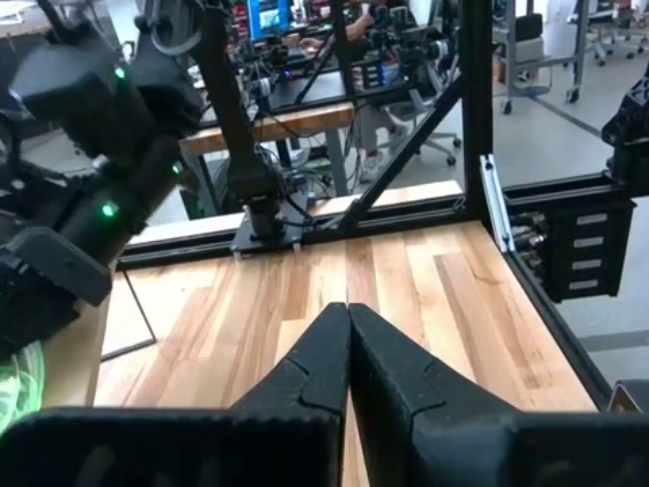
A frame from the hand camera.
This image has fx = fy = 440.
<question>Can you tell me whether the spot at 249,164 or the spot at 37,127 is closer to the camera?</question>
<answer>the spot at 37,127</answer>
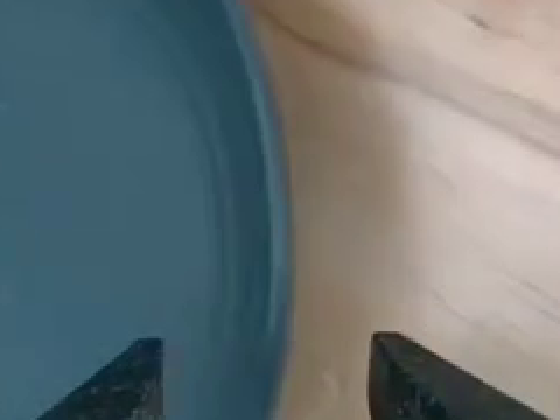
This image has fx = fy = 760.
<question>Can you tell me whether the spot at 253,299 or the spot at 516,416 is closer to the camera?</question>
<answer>the spot at 516,416</answer>
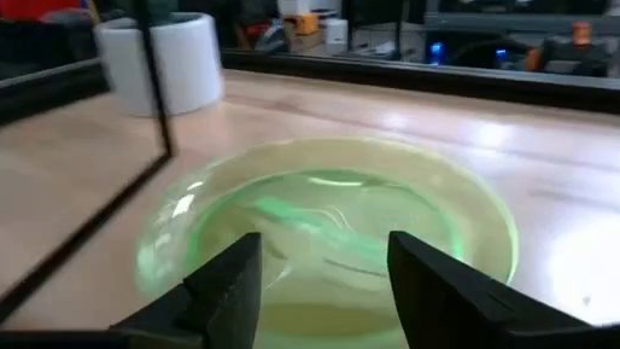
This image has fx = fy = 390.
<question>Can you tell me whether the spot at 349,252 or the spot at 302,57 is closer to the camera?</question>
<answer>the spot at 349,252</answer>
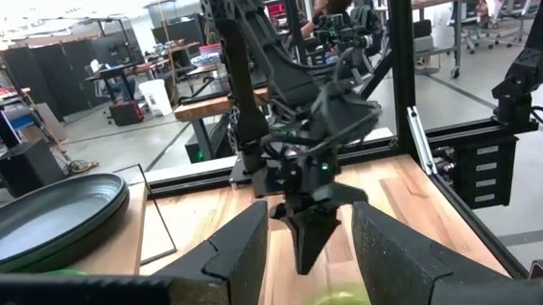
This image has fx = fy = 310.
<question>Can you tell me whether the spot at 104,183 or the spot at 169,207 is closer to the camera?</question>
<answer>the spot at 104,183</answer>
